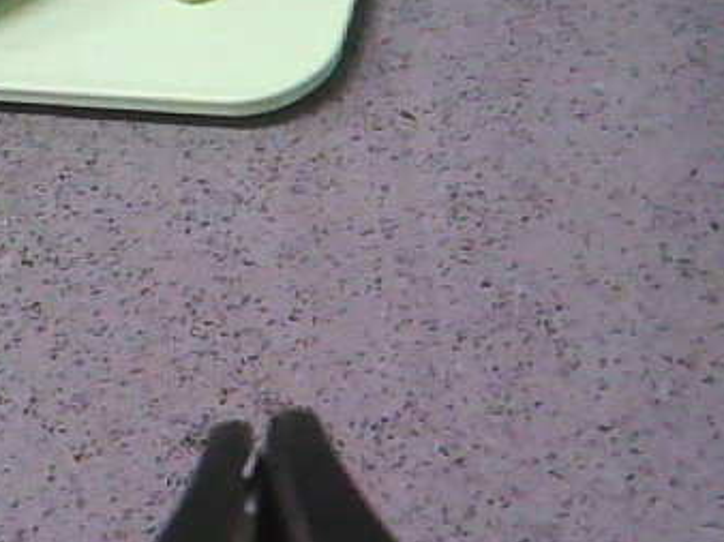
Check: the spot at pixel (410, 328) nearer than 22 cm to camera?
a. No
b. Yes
a
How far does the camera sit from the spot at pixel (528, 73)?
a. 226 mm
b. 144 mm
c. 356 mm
c
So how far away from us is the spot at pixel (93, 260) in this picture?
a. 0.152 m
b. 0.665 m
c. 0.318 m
c
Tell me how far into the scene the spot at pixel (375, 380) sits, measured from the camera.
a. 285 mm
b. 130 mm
a
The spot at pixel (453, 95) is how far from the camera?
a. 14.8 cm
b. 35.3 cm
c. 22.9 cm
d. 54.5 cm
b
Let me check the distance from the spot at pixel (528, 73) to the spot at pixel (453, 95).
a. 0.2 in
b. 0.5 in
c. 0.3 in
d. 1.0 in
d
